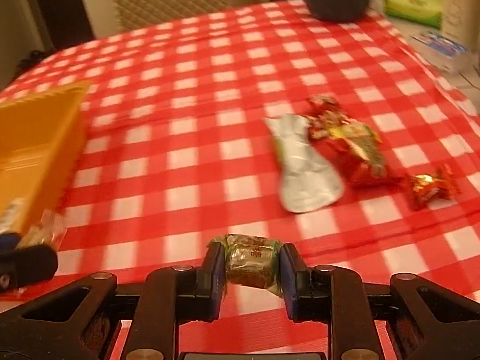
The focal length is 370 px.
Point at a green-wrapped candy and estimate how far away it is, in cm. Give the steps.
Pixel: (253, 267)
Edge pixels: (245, 286), (251, 236)
Apparent span = √((251 - 245)² + (286 - 236)²) = 50 px
Actual span ≈ 1.9 cm
Depth = focal length × actual span / apparent span = 370 × 1.9 / 50 = 14.1 cm
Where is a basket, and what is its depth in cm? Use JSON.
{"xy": [22, 119], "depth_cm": 42.0}
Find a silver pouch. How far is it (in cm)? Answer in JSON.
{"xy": [305, 168], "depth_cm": 31.2}
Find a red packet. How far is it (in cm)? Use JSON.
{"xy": [359, 149], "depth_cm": 31.0}
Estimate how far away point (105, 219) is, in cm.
32.8
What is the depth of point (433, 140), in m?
0.348
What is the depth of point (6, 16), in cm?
239.6
